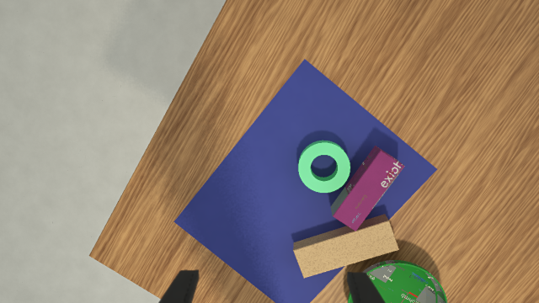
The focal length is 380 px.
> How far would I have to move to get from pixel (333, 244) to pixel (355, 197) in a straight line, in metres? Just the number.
0.068
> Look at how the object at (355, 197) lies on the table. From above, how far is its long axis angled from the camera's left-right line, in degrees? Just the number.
57
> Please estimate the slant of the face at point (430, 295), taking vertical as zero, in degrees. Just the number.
51
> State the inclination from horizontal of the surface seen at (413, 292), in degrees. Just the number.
0
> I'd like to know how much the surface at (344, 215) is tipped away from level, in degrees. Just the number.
0
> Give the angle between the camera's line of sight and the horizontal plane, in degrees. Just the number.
79
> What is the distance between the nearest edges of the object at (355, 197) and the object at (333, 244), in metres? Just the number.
0.004
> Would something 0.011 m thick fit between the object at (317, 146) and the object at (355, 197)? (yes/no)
No.
